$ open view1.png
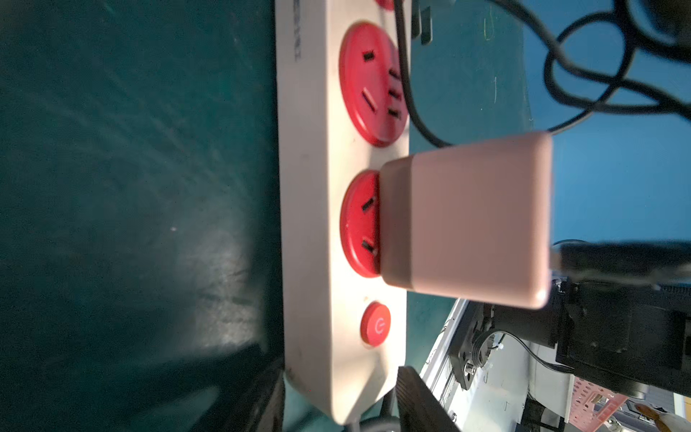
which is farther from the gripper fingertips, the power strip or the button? The power strip.
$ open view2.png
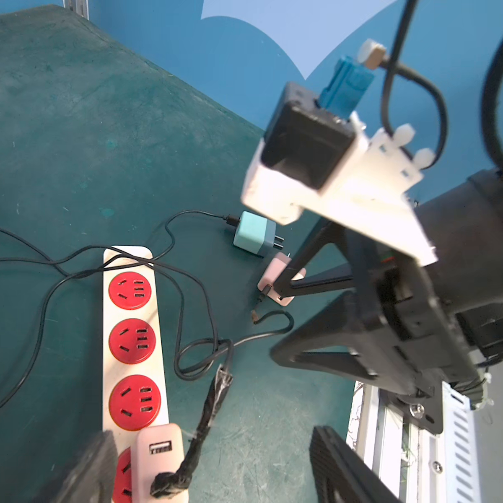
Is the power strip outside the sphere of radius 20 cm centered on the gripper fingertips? No.
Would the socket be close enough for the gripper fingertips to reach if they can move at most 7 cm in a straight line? No.
